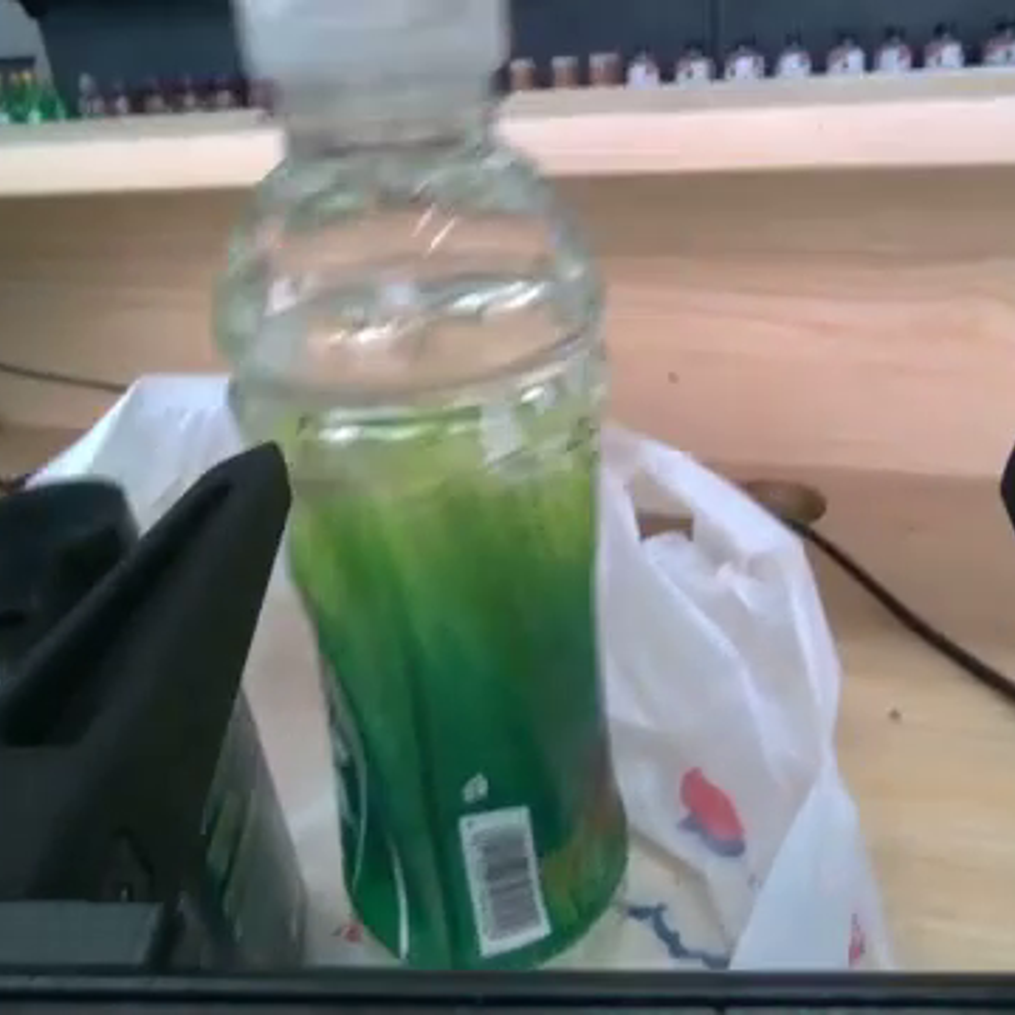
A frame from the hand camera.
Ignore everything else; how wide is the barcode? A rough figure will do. ~16 mm
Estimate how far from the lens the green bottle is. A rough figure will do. ~172 mm
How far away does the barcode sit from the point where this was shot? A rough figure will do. ~206 mm
